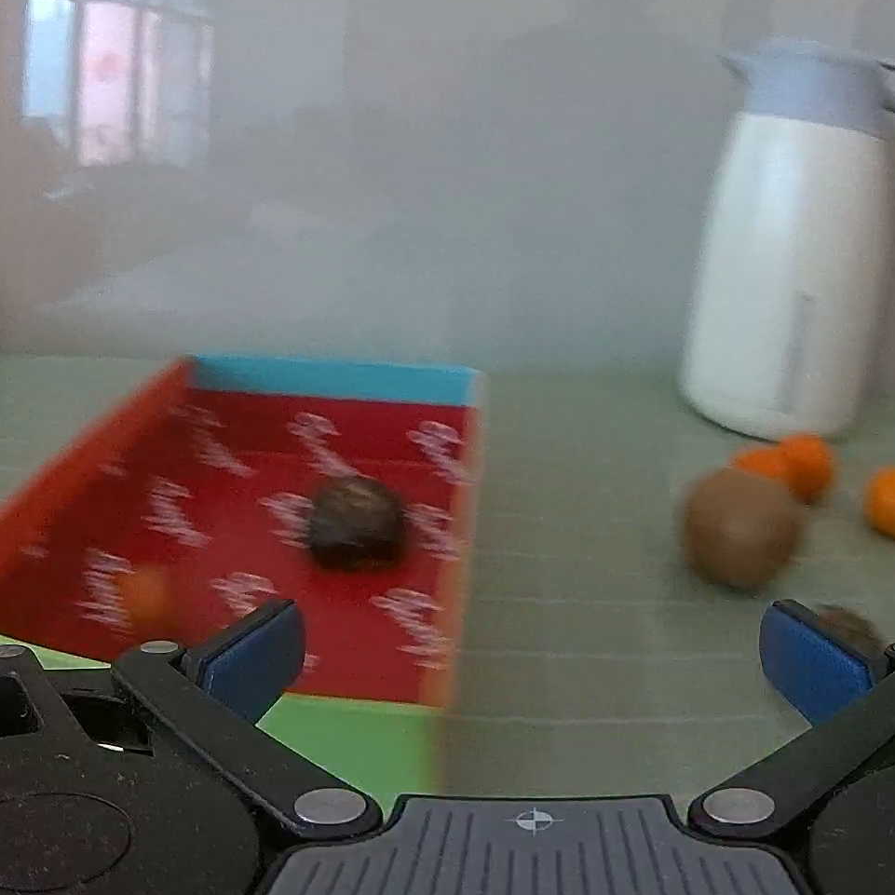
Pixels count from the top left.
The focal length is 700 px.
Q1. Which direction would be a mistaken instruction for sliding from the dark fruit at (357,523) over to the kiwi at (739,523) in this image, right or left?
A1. left

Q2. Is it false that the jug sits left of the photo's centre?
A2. yes

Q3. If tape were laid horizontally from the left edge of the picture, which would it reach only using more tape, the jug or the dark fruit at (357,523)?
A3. the jug

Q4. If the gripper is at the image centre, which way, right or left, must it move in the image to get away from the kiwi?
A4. left

